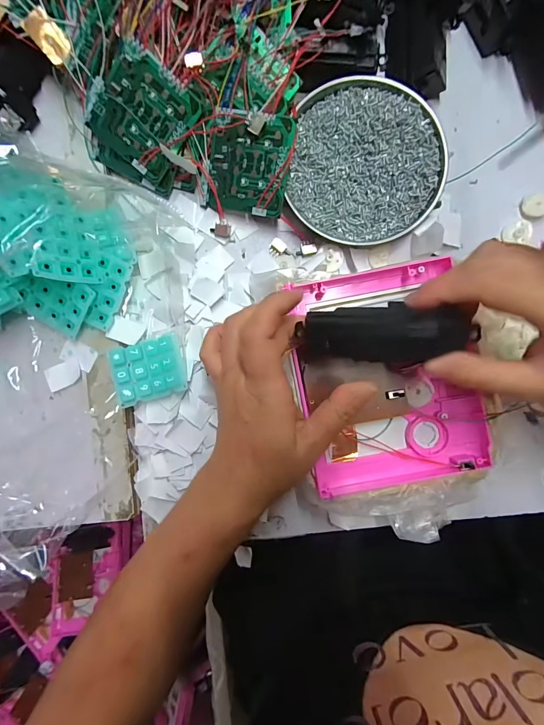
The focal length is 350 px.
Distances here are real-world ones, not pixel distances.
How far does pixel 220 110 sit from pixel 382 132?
0.135 meters

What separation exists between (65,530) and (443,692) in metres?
0.269

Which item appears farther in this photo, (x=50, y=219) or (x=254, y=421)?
(x=50, y=219)

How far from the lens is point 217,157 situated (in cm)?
28.7

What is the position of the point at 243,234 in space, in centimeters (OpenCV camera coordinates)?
(-2.5, -11.4, 31.0)

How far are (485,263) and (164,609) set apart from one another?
28.5 centimetres

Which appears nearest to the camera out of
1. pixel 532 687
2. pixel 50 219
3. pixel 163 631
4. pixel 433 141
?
pixel 532 687

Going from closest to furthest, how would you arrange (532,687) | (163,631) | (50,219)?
(532,687) < (163,631) < (50,219)

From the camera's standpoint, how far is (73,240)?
26.7 cm

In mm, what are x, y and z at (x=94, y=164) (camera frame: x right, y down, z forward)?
(-152, -169, 299)

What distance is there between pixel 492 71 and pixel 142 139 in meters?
0.312

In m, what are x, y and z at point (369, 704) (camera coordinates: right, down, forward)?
(0.051, 0.178, 0.182)

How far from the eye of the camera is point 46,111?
0.999 ft

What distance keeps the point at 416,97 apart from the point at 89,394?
0.367 m

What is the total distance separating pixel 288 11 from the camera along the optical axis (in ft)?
0.860

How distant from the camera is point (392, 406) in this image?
0.265 m

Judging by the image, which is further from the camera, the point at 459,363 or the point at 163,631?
the point at 163,631

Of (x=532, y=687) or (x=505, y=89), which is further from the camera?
(x=505, y=89)

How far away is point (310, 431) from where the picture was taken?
219mm

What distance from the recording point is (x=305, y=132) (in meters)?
0.292

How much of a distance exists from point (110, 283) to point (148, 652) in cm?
26.6

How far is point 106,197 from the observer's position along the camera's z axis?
29.4cm

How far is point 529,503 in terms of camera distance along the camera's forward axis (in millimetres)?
300
